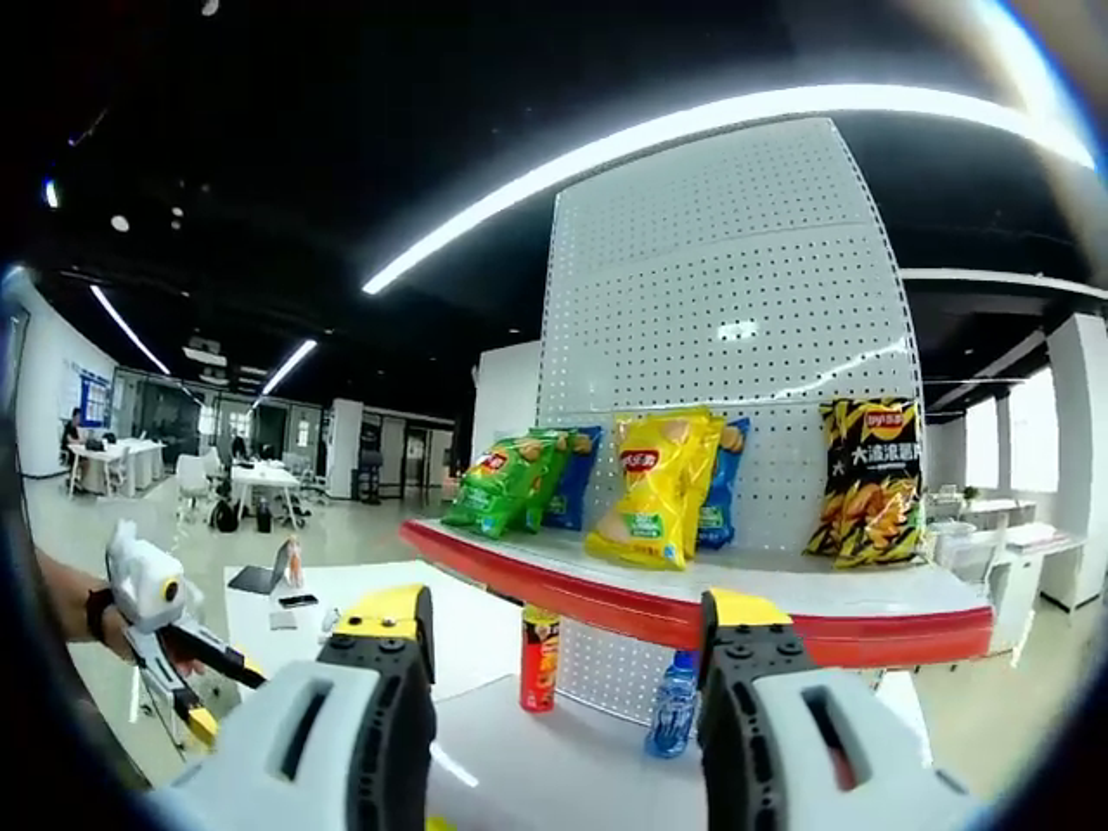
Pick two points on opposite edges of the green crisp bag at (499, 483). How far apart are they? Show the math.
True size ≈ 9.2 cm
Edge pixels: (470, 469), (528, 497)
Size in the image = √((528 − 470)² + (497 − 469)²) = 64 px
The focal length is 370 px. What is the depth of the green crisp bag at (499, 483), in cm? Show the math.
Depth = focal length × true size ÷ size in the image = 370 × 9.2 ÷ 64 = 53.2 cm
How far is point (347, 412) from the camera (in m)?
6.610
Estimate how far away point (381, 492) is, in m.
6.837
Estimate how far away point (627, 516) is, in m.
0.366
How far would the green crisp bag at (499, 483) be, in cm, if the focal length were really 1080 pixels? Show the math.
Depth = focal length × true size ÷ size in the image = 1080 × 9.2 ÷ 64 = 155.2 cm
